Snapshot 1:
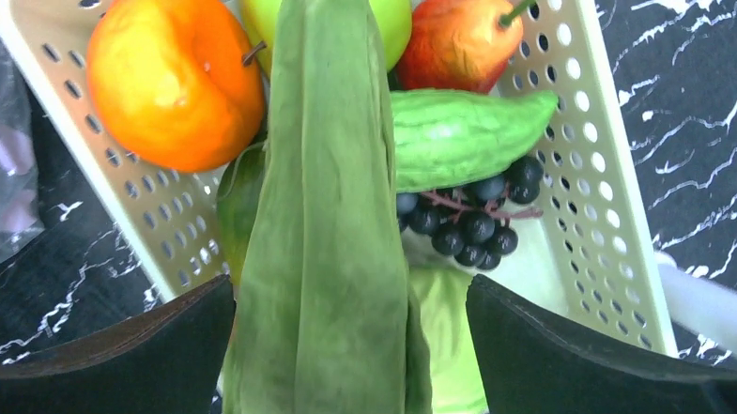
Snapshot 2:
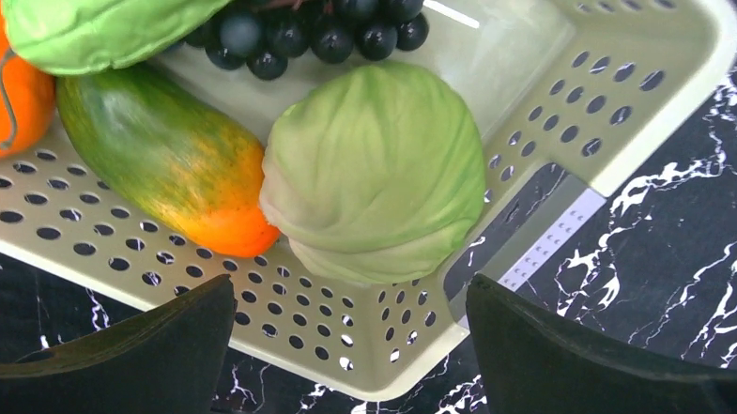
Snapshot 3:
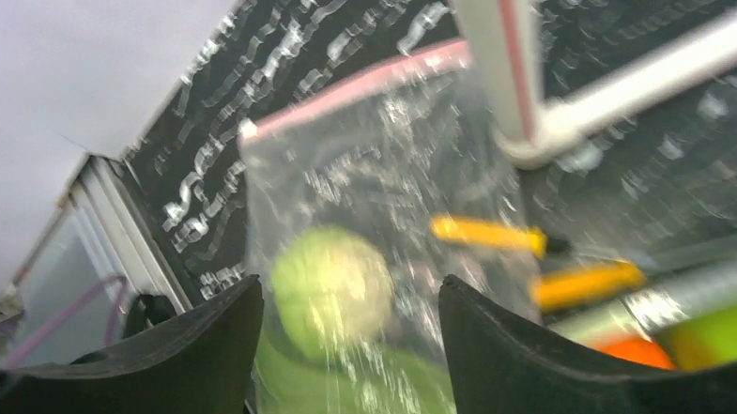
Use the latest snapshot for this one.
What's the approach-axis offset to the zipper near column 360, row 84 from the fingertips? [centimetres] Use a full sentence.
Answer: The gripper's remaining advance to be level with the zipper near column 360, row 84 is 26.4 cm.
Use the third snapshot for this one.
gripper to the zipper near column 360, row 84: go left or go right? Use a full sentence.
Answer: To center on the zipper near column 360, row 84, the arm must translate right.
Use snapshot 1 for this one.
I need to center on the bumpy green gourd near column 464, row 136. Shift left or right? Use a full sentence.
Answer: The bumpy green gourd near column 464, row 136 lies to the gripper's right.
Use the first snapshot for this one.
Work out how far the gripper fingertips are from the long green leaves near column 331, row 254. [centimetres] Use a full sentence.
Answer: The gap between the jaw tips and the long green leaves near column 331, row 254 is about 3.1 cm.
